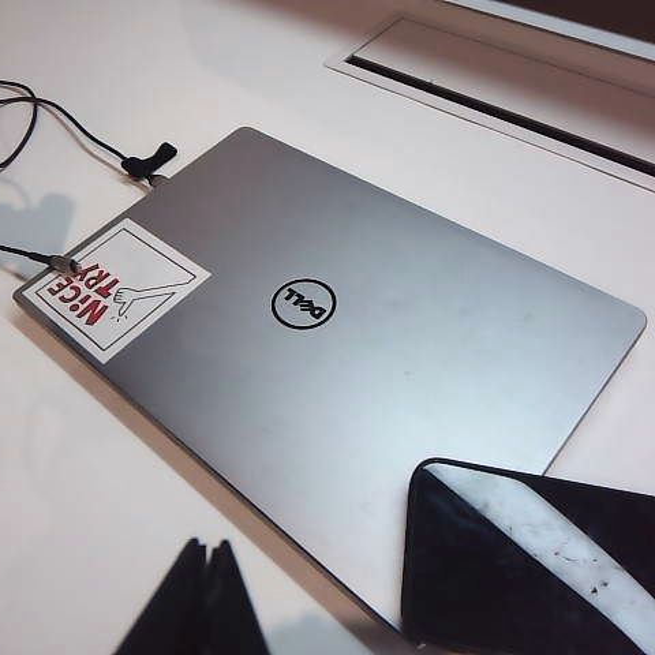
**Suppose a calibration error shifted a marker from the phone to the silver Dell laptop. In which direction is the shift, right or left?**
Left.

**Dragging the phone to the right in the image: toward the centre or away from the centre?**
Away from the centre.

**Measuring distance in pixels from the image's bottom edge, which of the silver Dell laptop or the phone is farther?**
The silver Dell laptop.

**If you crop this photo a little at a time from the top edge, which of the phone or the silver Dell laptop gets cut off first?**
The silver Dell laptop.

